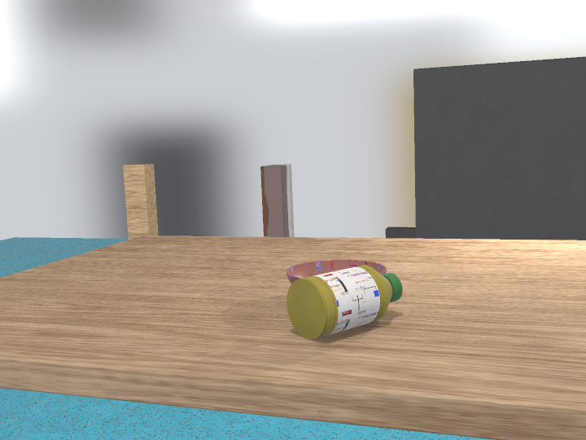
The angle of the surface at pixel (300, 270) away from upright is 22 degrees.
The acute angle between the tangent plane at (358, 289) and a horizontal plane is 59 degrees.
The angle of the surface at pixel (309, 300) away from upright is 0 degrees.
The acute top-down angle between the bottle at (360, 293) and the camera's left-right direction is 38 degrees.
